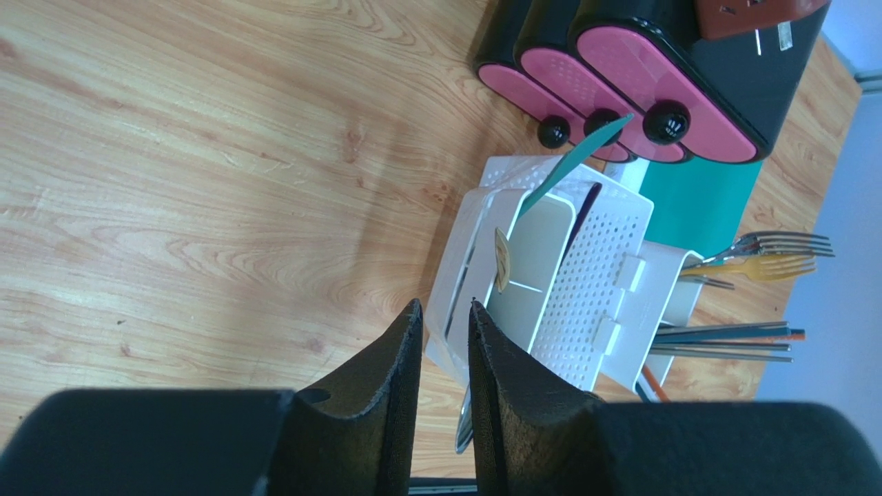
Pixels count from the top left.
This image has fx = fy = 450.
The gripper's remaining advance to be level with the forks @ (772, 248) is 15.5 cm.
The lateral offset of the forks @ (772, 248) from the gripper fingertips is 26.4 cm to the right.
